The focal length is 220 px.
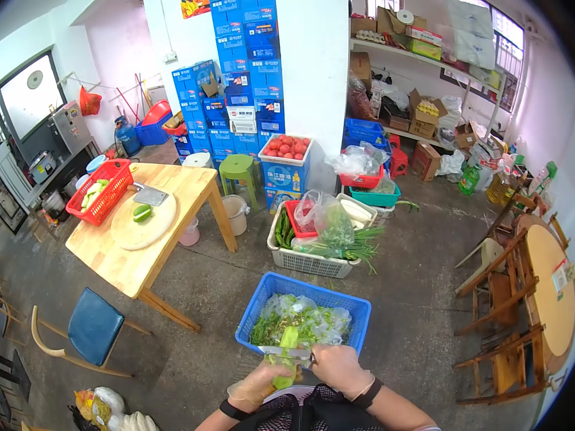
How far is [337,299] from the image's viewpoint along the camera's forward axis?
3.523 feet

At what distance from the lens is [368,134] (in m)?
1.51

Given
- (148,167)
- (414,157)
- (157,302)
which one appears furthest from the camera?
(414,157)

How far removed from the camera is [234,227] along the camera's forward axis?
1.48 meters

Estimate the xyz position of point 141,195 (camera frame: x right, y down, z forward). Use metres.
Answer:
(-0.648, -0.093, 0.833)

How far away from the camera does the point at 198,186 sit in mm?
959

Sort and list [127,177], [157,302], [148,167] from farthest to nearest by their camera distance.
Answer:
[148,167], [127,177], [157,302]

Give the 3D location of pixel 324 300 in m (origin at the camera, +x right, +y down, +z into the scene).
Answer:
(0.209, 0.464, 1.137)

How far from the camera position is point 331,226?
1.23 metres

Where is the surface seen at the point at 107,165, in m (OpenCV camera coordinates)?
(-0.936, -0.270, 0.853)

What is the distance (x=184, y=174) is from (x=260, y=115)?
0.67 meters

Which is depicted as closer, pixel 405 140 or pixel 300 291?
pixel 300 291

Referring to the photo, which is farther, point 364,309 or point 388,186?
point 388,186

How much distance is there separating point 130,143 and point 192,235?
1.32 metres

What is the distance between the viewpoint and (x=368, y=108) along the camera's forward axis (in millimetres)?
1910

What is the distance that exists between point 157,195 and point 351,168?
1.09 m

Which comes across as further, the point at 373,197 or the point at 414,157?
the point at 414,157

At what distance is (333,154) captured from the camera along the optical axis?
142.0 cm

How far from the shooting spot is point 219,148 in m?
1.60

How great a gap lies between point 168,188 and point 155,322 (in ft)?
2.66

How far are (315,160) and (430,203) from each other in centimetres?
132.9

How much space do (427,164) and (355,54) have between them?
4.241 feet

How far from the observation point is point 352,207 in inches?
54.52
